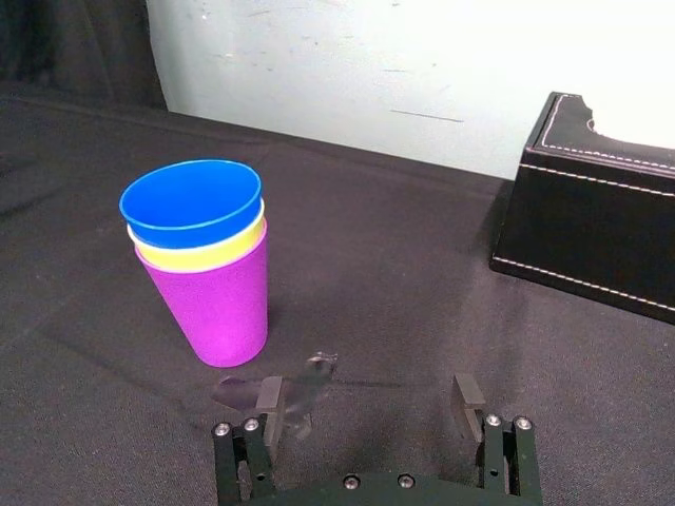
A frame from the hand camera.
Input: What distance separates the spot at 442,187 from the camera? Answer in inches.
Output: Estimated at 15.9 inches.
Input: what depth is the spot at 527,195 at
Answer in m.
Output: About 0.261 meters.
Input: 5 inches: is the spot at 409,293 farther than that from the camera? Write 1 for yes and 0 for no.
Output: 1
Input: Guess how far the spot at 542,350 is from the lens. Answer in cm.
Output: 24.8 centimeters, roughly.
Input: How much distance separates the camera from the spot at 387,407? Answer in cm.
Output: It's about 22.0 centimeters away.
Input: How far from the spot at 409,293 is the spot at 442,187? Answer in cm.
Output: I'd say 15.7 centimeters.
